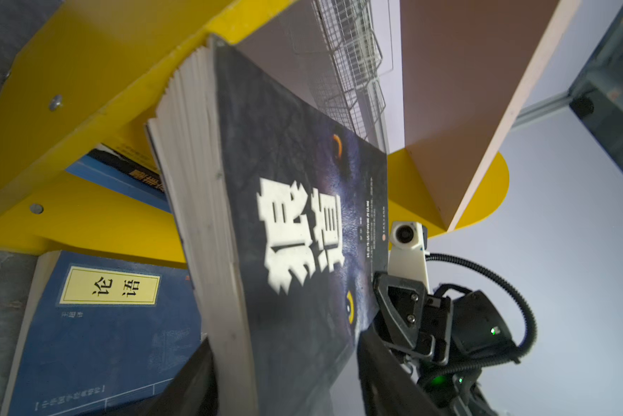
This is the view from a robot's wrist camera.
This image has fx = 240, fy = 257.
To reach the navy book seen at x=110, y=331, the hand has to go left.
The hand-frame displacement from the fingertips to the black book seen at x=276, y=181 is 0.4 centimetres to the left, 5.5 centimetres up and 2.8 centimetres forward.
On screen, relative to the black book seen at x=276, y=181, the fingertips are lower.
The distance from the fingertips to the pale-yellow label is 23.2 centimetres.
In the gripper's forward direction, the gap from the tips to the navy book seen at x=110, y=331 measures 9.9 centimetres.
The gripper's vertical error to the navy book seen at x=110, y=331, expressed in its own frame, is 11.9 centimetres down.
